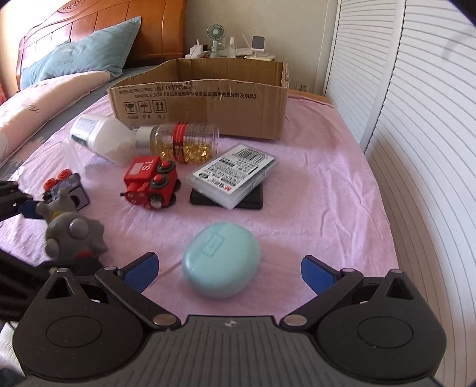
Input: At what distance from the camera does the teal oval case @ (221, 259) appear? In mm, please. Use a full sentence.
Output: In camera coordinates, the teal oval case @ (221, 259) has a depth of 143 mm.
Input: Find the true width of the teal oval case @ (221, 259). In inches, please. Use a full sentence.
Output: The span of the teal oval case @ (221, 259) from edge to edge is 2.0 in.
